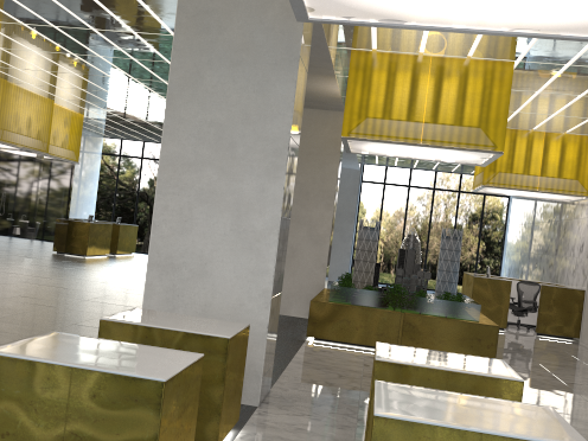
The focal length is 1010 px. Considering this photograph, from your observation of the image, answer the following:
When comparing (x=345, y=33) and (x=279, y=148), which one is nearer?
(x=279, y=148)

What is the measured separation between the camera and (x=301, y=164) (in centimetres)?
2644

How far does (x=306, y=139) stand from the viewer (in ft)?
86.8

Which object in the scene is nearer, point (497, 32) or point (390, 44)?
point (497, 32)

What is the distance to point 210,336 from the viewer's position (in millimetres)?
9576

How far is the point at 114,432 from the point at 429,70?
1492 cm

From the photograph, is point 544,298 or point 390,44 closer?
point 390,44

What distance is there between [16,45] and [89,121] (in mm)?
19985

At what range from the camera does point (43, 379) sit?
665 cm

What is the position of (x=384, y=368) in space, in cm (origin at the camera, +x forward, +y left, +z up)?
(944, -79, -134)

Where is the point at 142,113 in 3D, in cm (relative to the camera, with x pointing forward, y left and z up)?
(3764, 567, 404)

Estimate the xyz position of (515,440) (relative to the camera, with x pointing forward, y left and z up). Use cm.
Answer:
(640, -130, -133)

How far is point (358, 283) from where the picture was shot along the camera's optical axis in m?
22.9

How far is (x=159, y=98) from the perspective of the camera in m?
32.4

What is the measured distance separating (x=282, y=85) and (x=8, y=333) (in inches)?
257

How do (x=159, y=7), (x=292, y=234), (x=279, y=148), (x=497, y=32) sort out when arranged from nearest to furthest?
(x=497, y=32)
(x=279, y=148)
(x=159, y=7)
(x=292, y=234)

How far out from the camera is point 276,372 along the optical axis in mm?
15784

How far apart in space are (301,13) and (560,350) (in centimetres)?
1963

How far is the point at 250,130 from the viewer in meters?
12.7

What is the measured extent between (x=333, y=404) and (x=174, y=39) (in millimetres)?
5183

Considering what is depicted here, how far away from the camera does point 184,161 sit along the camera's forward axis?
12.7 metres

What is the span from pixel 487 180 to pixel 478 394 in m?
22.2

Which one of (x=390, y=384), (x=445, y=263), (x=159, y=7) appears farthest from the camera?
(x=445, y=263)
